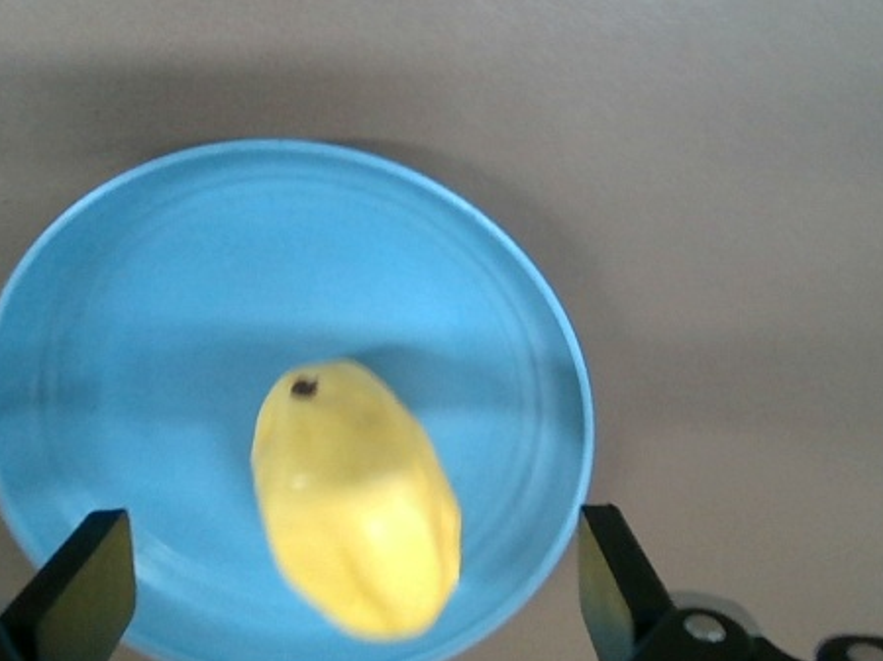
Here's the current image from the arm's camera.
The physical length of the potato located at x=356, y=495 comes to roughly 8.6 cm.
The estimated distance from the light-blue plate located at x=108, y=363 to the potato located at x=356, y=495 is 10.1 cm.
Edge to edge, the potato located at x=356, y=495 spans 5.6 cm.
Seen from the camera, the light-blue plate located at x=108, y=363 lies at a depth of 25.5 cm.
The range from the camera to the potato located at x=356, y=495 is 21.1 cm.
